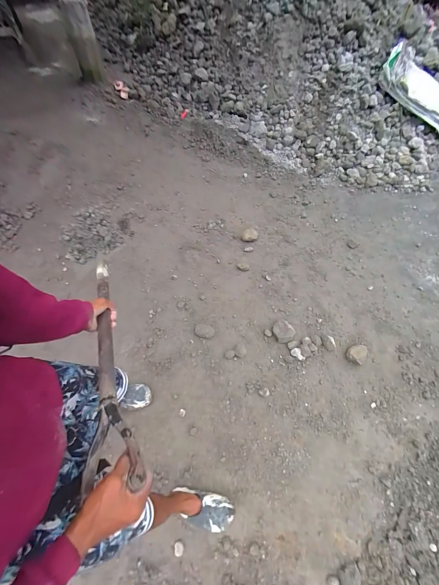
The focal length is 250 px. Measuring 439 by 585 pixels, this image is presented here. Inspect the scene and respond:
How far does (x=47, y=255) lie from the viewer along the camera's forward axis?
64.66 inches

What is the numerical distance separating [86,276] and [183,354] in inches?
32.46

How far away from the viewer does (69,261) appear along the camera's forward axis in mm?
1581

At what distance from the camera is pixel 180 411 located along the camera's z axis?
46.64 inches

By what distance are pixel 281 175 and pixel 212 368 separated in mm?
1786

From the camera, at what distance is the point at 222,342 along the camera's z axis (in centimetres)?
133.7

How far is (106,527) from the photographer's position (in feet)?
1.126

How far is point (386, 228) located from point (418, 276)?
448 millimetres

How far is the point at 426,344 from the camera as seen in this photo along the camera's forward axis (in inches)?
56.38

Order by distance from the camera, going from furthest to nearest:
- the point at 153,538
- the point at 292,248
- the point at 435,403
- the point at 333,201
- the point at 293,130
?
the point at 293,130 > the point at 333,201 > the point at 292,248 > the point at 435,403 > the point at 153,538

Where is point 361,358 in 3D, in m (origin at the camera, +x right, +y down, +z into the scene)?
(0.730, 0.336, 1.260)

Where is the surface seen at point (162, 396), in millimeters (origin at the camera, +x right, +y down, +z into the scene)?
(-280, 514, 1210)

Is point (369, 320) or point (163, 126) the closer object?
point (369, 320)

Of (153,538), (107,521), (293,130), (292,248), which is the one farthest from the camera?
(293,130)

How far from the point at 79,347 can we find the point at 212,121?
239.5cm

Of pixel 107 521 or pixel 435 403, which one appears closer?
pixel 107 521

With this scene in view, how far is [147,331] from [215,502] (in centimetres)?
82.2

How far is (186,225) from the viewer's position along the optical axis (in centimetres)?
181.8

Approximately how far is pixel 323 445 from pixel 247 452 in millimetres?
352

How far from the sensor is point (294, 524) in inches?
39.77

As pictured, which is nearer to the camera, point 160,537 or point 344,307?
point 160,537

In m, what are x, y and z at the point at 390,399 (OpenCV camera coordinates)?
(0.878, 0.553, 1.263)

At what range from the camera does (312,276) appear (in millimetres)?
1619
